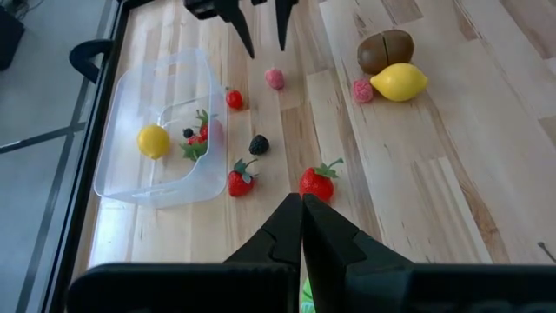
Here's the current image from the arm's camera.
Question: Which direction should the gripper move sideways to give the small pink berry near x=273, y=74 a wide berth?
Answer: right

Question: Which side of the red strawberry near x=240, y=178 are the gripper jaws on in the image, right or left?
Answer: right

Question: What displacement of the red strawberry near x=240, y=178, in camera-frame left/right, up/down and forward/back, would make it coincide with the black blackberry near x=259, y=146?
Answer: right: 22 millimeters, then up: 39 millimeters, then forward: 14 millimeters

